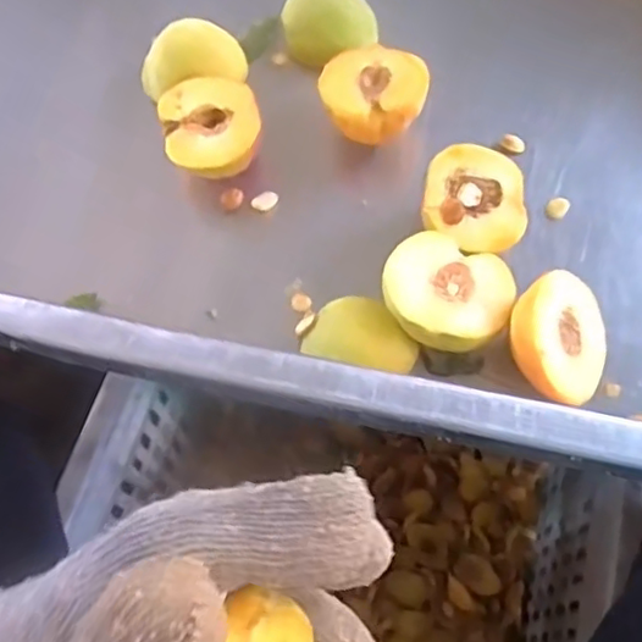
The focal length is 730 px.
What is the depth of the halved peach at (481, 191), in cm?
40.6
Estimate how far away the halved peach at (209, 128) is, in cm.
41.6
